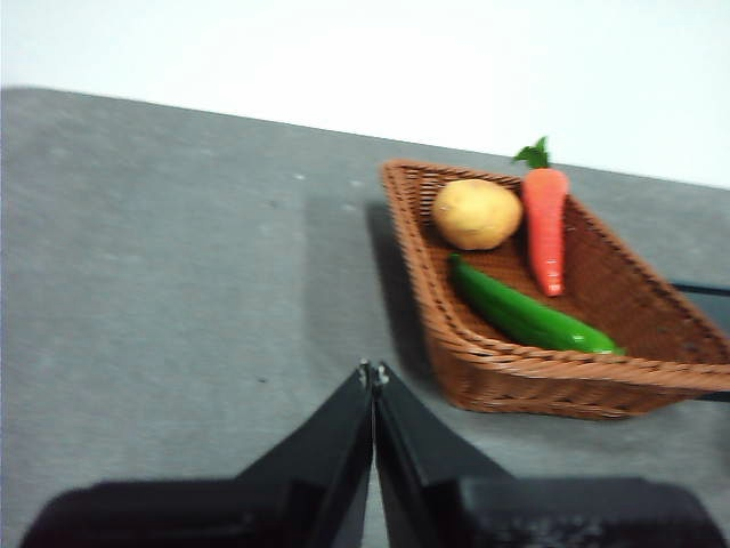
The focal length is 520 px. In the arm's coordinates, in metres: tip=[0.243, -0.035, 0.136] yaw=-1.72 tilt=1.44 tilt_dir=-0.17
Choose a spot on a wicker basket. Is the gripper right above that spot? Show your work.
Wicker basket: at (456, 361)
Going straight down, the gripper lands: below the picture
Gap right in the picture ≈ 0.058 m
Gap up in the picture ≈ 0.123 m
Picture right, in the arm's axes = (cos(yaw), sin(yaw)) = (cos(-1.72), sin(-1.72)) = (-0.149, -0.989)
Picture up, in the arm's axes = (-sin(yaw), cos(yaw)) = (0.989, -0.149)
Move = gap right × picture right + gap up × picture up = 0.058 × (-0.149, -0.989) + 0.123 × (0.989, -0.149) = (0.113, -0.076) m
Goal = tip + move = (0.243, -0.035) + (0.113, -0.076) = (0.356, -0.111) m
Distance to move = √(0.113² + (-0.076)²) = 0.136 m
Lined up (within 0.02 m)? 0.136 ≥ 0.02, so no
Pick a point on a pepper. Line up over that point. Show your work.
Pepper: at (532, 317)
Going straight down, the gripper lands: below the picture
Gap right in the picture ≈ 0.121 m
Gap up in the picture ≈ 0.194 m
Picture right, in the arm's axes = (cos(yaw), sin(yaw)) = (cos(-1.72), sin(-1.72)) = (-0.149, -0.989)
Picture up, in the arm's axes = (-sin(yaw), cos(yaw)) = (0.989, -0.149)
Move = gap right × picture right + gap up × picture up = 0.121 × (-0.149, -0.989) + 0.194 × (0.989, -0.149) = (0.174, -0.149) m
Goal = tip + move = (0.243, -0.035) + (0.174, -0.149) = (0.417, -0.184) m
Distance to move = √(0.174² + (-0.149)²) = 0.229 m
Lined up before moving (within 0.02 m)? 0.229 ≥ 0.02, so no
